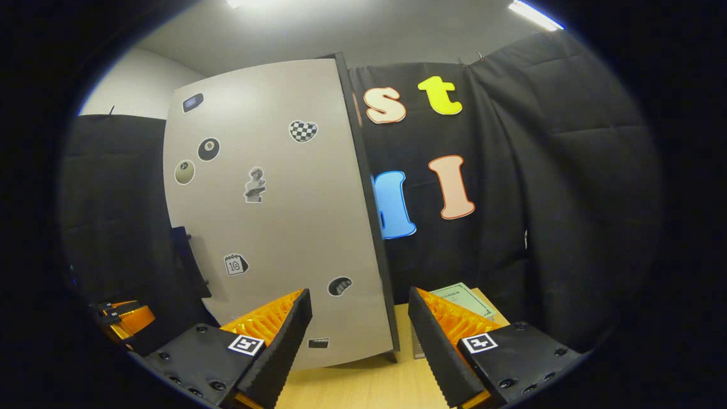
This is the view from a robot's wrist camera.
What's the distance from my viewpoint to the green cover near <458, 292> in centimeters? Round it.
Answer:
around 62 centimetres
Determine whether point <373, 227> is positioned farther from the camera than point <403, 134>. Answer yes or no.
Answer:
no
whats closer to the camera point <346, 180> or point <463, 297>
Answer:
point <346, 180>
